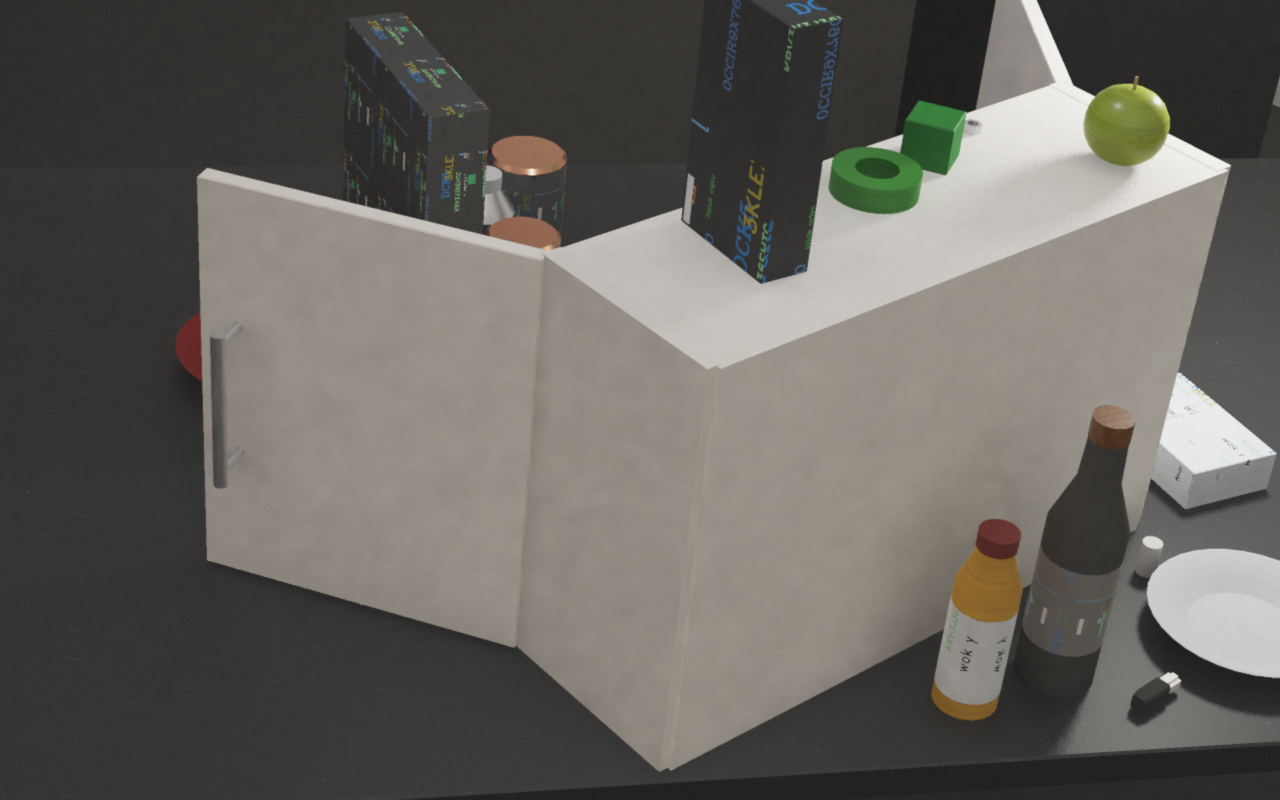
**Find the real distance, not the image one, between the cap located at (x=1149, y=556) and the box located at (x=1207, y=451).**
approx. 0.15m

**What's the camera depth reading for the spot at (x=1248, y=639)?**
approx. 1.75m

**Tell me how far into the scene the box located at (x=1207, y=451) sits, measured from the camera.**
approx. 1.90m

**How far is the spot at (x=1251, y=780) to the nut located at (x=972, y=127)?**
approx. 1.17m

